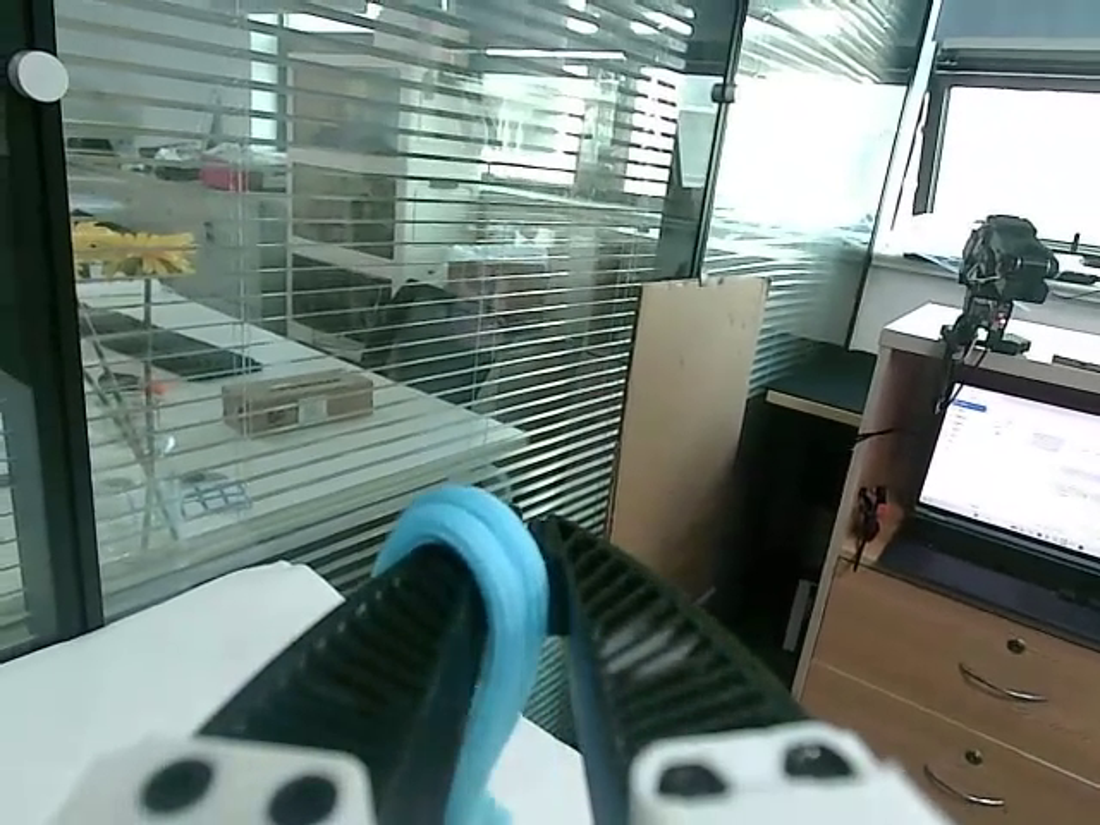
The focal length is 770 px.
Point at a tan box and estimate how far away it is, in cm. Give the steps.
Location: (277, 404)
Edges: (223, 412), (371, 392)
Size in the image = sqrt((371 - 223)**2 + (412 - 392)**2) = 149 px
Real size ~ 17.0 cm
Distance = focal length * real size / size in the image = 770 * 17.0 / 149 = 87.9 cm
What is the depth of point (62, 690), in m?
0.568
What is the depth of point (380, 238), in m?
0.853
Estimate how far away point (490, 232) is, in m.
0.981
